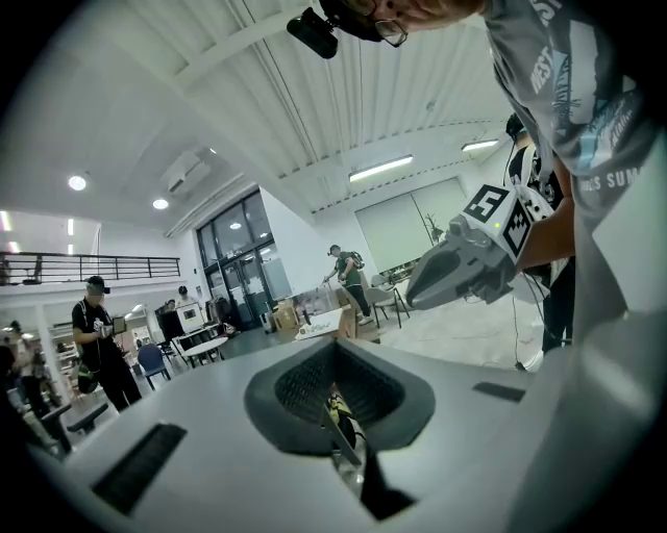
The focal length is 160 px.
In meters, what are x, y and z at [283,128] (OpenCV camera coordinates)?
(-0.537, -1.478, 1.391)

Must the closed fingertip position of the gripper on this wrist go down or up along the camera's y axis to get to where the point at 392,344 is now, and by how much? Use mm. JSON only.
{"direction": "down", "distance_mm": 1069}

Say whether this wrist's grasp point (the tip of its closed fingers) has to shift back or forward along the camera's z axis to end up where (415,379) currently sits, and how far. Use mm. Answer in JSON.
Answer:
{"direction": "back", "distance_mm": 55}

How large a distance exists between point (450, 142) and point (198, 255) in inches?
333.86

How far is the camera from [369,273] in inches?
157.05

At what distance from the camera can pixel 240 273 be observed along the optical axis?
487.1cm

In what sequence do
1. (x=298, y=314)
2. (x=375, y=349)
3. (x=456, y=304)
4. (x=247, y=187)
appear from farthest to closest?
(x=247, y=187)
(x=298, y=314)
(x=456, y=304)
(x=375, y=349)

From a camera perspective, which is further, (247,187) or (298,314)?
(247,187)

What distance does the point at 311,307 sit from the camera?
3645 mm

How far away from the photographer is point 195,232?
5090 mm

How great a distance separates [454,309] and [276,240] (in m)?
4.393

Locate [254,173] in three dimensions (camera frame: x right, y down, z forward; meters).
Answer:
(-0.930, -1.057, 1.625)

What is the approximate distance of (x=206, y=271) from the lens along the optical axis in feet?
16.648

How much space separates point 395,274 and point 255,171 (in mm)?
3672

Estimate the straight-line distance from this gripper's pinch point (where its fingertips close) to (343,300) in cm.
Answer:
399.2

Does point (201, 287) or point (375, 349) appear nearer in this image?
point (375, 349)

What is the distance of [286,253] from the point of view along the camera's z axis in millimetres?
4256

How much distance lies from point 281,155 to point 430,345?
3.016 metres

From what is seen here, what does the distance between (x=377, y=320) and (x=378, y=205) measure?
2.986 meters

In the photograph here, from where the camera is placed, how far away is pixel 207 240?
16.864 ft

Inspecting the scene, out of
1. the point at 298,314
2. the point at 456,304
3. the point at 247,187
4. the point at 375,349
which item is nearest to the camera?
the point at 375,349

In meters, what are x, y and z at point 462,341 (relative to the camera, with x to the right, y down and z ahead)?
(1.412, 0.884, 1.302)

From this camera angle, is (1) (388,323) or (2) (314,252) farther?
(2) (314,252)

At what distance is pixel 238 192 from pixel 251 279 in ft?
9.772

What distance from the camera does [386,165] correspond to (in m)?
2.217

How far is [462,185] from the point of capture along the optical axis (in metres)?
3.641

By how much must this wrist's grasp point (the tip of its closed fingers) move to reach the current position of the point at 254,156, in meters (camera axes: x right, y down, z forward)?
(-0.882, -1.235, 1.359)
